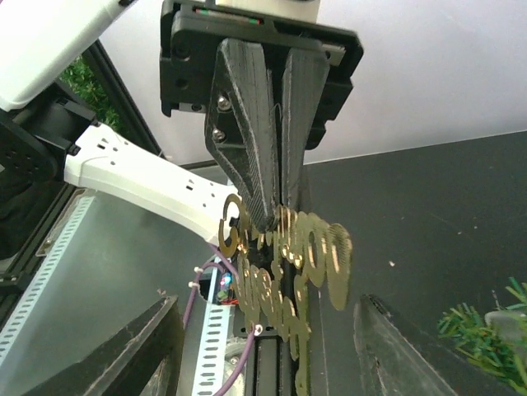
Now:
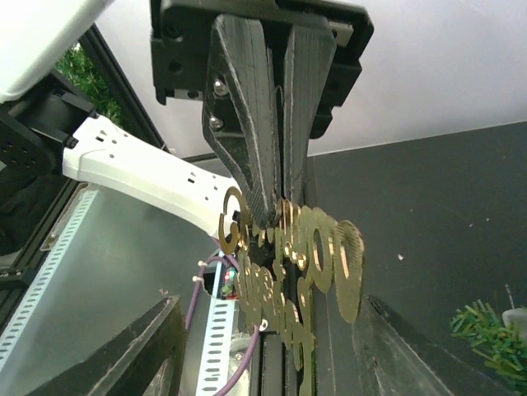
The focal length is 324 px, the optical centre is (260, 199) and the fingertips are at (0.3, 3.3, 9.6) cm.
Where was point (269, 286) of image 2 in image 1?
[267, 285]
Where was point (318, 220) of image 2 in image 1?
[313, 224]
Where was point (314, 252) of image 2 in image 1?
[309, 251]
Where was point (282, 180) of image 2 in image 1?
[280, 188]
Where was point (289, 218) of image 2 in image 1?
[286, 222]
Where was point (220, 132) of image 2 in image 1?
[222, 143]
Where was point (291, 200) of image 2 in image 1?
[289, 207]
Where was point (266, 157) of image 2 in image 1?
[266, 167]
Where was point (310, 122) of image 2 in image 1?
[305, 136]
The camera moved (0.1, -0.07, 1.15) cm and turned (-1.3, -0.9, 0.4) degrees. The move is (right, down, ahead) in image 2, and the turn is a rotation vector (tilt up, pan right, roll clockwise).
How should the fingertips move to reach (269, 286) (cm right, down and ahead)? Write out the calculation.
Same point in image 1: (267, 285)
Lens distortion: small
Without the rotation = (267, 285) rotated by (1.3, 0.9, -0.4) degrees = (273, 277)
Disparity in y = 277 - 286 = -9 px, too small to triangulate
Depth ≈ 12.9 cm
Right of the camera = (x - centre x) * depth / focal length = (269 - 260) * 12.9 / 324 = 0.4 cm
Down from the camera = (y - centre y) * depth / focal length = (286 - 199) * 12.9 / 324 = 3.5 cm
Offset = (right, down, depth) - fingertips = (0.4, 3.5, 12.9) - (0.3, 3.3, 9.6) = (0.1, 0.2, 3.3) cm
Would the fingertips close on that exact spot? no
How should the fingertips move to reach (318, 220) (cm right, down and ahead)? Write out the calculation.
Same point in image 1: (313, 224)
Lens distortion: small
Without the rotation = (313, 224) rotated by (1.3, 0.9, -0.4) degrees = (318, 216)
Disparity in y = 216 - 220 = -4 px, too small to triangulate
Depth ≈ 8.3 cm
Right of the camera = (x - centre x) * depth / focal length = (318 - 260) * 8.3 / 324 = 1.5 cm
Down from the camera = (y - centre y) * depth / focal length = (220 - 199) * 8.3 / 324 = 0.5 cm
Offset = (right, down, depth) - fingertips = (1.5, 0.5, 8.3) - (0.3, 3.3, 9.6) = (1.2, -2.8, -1.3) cm
Would the fingertips close on that exact spot? no
